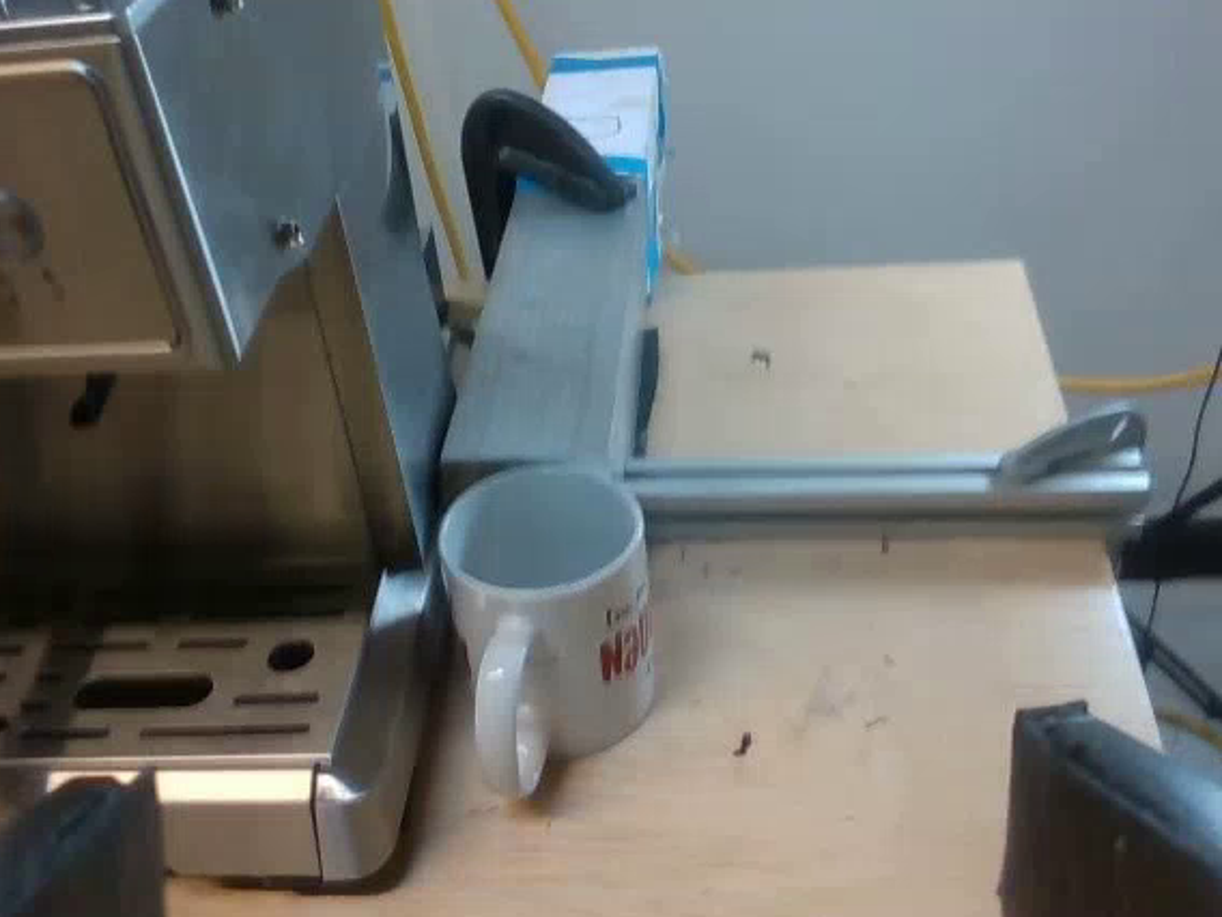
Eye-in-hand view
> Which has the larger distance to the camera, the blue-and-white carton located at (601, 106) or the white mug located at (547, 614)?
the blue-and-white carton
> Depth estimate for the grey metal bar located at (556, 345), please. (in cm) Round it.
66cm
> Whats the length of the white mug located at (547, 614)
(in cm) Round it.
12cm
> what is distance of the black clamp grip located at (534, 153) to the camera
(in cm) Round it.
79cm
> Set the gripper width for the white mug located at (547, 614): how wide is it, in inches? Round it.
3in
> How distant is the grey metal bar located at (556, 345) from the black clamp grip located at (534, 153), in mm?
190mm
